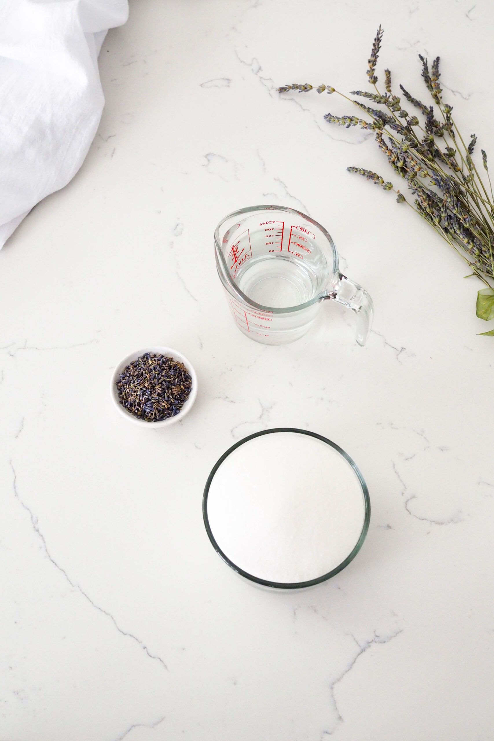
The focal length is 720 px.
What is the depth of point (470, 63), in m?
0.633
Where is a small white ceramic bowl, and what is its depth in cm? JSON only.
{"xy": [168, 355], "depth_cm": 54.6}
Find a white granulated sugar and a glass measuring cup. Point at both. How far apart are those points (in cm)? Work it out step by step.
White granulated sugar: pixel (286, 507), depth ≈ 45.8 cm
Glass measuring cup: pixel (281, 274), depth ≈ 56.8 cm
Gap in the image plane ≈ 16.4 cm
Depth gap = 56.8 − 45.8 = 11.0 cm
Straight-line distance = √(gap in the image plane² + depth gap²) = √(16.4² + 11.0²) = 19.7 cm
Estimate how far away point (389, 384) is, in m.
0.556
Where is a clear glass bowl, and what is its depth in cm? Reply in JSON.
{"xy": [284, 583], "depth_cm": 46.0}
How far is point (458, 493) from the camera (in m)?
0.533
